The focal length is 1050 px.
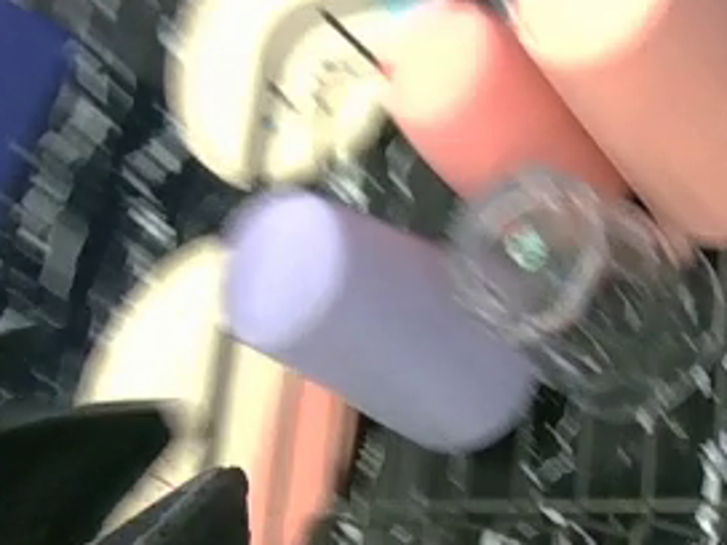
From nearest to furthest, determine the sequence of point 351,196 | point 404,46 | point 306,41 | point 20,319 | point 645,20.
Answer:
point 645,20 → point 404,46 → point 351,196 → point 306,41 → point 20,319

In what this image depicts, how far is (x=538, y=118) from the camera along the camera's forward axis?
0.41 metres

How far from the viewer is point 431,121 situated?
40.0 centimetres

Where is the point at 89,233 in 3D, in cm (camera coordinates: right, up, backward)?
(-18.4, 2.5, -74.0)

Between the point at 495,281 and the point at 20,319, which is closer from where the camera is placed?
the point at 495,281

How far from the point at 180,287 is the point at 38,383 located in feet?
0.48

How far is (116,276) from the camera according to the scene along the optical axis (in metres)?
0.71

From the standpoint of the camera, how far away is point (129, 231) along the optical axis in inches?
28.07

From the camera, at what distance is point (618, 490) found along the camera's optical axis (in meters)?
0.44

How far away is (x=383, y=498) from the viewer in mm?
513

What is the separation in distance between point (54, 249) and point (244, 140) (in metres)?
0.19

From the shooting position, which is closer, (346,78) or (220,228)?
(346,78)

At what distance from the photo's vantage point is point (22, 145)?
822mm

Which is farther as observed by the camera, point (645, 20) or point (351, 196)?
point (351, 196)

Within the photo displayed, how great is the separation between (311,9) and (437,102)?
284 millimetres

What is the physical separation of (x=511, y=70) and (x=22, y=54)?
0.51 metres

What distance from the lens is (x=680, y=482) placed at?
42.2 centimetres

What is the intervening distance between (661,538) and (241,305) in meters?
0.20

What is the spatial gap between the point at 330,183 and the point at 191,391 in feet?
0.47

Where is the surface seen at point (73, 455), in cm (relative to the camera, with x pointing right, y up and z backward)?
(-7.4, -4.7, -27.4)

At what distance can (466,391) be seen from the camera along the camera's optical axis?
0.43 meters

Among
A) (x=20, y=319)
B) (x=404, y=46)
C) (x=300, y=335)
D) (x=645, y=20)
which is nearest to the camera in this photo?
(x=645, y=20)

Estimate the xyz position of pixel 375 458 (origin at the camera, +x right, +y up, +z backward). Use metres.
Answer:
(0.006, -0.094, -0.525)
